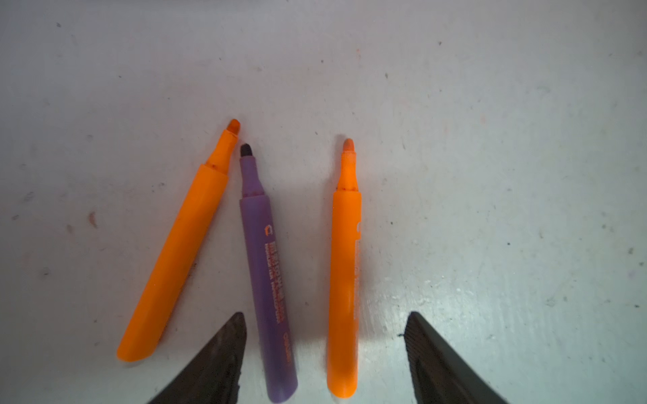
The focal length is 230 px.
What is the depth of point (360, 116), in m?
0.125
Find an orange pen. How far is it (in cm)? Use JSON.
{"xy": [175, 244], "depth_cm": 11.0}
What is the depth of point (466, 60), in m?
0.128
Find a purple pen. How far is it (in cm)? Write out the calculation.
Pixel: (266, 273)
Endpoints: (250, 275), (280, 270)
Span in the image = sqrt((280 - 250)**2 + (275 - 270)**2) = 30 px
Physical span ~ 1.5 cm
Distance = focal length * physical span / span in the image = 230 * 1.5 / 30 = 11.5 cm
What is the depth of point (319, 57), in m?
0.125
